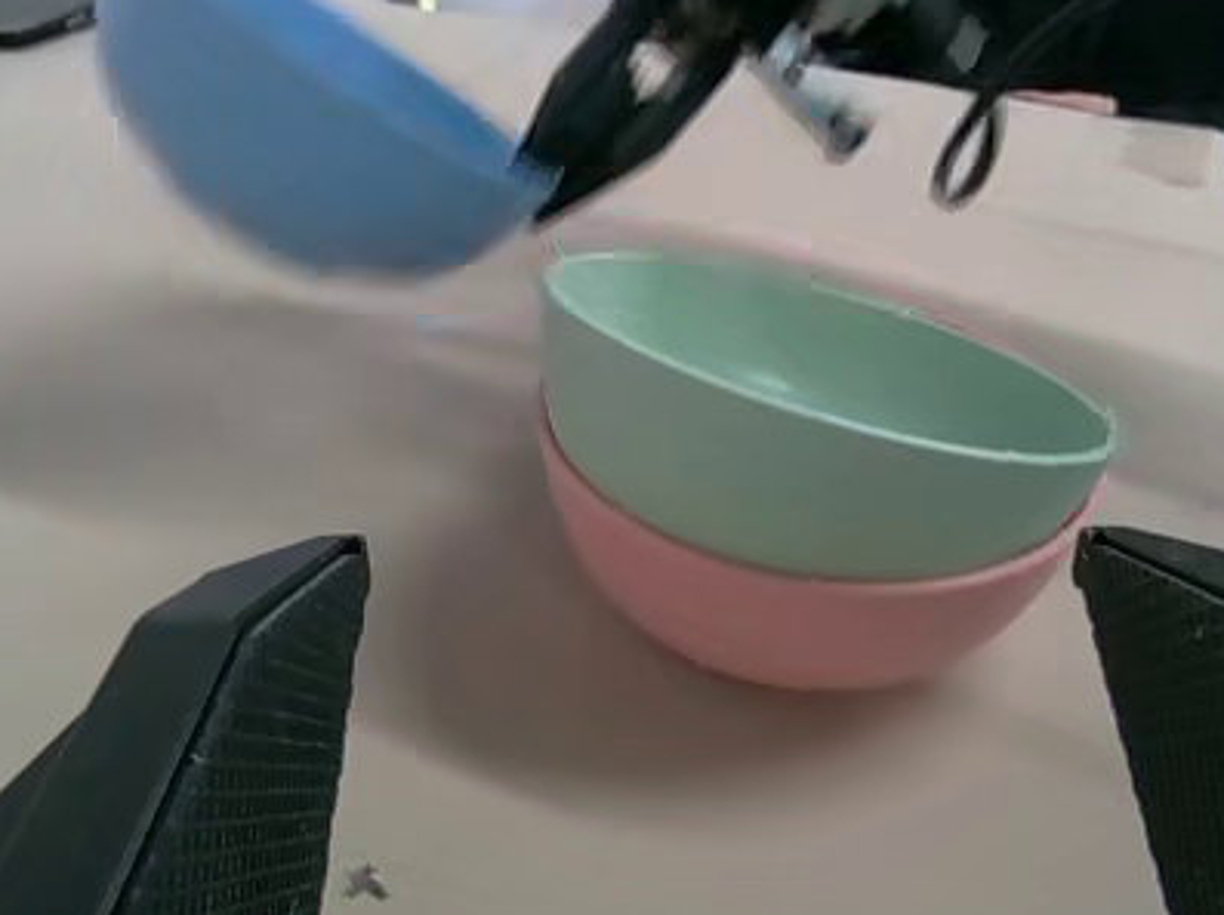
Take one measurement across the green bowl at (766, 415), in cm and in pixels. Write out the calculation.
Physical size ~ 12.1 cm
Edges: (544, 342), (1071, 517)
Size in the image = sqrt((1071 - 544)**2 + (517 - 342)**2) = 555 px
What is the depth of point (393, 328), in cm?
43.8
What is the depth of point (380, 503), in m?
0.349
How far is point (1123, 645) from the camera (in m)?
0.096
